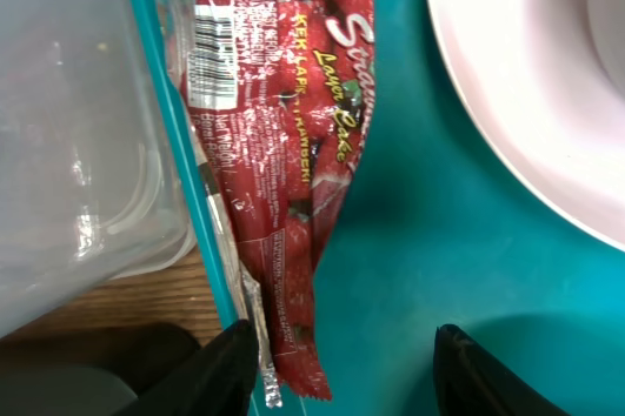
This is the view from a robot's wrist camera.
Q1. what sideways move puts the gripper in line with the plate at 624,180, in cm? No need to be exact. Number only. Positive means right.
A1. 9

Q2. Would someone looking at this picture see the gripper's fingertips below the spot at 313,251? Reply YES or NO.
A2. YES

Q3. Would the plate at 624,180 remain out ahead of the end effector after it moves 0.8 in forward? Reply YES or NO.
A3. YES

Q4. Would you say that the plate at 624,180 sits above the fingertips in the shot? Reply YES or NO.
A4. YES

